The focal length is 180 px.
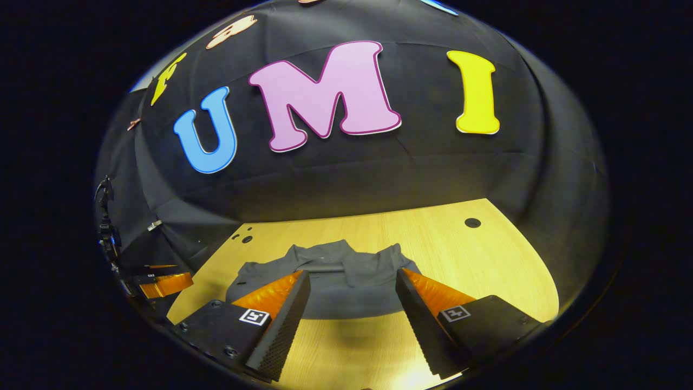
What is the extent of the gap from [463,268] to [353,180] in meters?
0.40

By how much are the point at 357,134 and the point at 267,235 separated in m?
0.53

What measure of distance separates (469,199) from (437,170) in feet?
0.71

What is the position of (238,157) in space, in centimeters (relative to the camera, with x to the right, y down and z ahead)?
(-33.7, -14.6, 44.8)

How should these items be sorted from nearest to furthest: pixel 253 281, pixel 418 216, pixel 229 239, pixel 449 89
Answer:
pixel 449 89, pixel 253 281, pixel 418 216, pixel 229 239

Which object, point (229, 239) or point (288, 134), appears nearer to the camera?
point (288, 134)

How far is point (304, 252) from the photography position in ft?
1.62

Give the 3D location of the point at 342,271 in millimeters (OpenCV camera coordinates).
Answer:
(-12, 195, 383)

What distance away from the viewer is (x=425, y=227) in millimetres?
475

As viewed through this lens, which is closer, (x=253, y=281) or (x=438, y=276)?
(x=438, y=276)

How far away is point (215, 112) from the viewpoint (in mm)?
332

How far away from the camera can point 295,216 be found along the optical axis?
2.098 feet

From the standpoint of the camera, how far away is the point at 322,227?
59.7cm

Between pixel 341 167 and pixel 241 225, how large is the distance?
0.62 m

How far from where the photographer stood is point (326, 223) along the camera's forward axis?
2.027ft

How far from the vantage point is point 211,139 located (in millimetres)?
382

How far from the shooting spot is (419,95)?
1.033ft

